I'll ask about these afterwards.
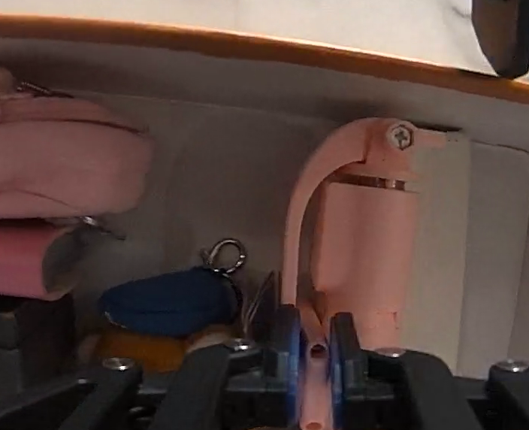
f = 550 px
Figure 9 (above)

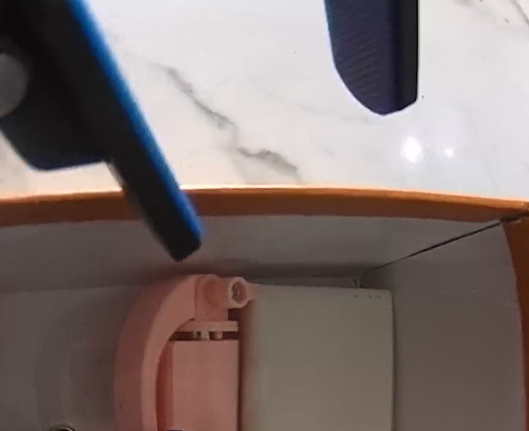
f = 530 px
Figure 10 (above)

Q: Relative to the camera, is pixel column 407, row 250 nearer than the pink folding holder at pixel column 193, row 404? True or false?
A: False.
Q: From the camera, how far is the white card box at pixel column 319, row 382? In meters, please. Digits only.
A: 0.208
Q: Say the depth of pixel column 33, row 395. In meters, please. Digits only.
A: 0.195
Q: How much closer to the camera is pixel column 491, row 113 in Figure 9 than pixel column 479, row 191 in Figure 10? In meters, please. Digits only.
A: 0.122
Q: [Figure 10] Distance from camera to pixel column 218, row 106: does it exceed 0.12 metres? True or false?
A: True.
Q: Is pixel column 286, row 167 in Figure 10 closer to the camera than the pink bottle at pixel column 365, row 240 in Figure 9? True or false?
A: False.
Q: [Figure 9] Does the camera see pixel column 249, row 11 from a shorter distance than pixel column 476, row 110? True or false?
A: False.
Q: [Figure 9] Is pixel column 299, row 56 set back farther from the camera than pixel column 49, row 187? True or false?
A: False.
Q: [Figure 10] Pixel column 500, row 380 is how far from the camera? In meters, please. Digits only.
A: 0.154
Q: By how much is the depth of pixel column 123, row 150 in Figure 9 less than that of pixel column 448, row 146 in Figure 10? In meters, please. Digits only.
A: 0.123
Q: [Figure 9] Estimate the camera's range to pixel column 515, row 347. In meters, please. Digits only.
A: 0.245
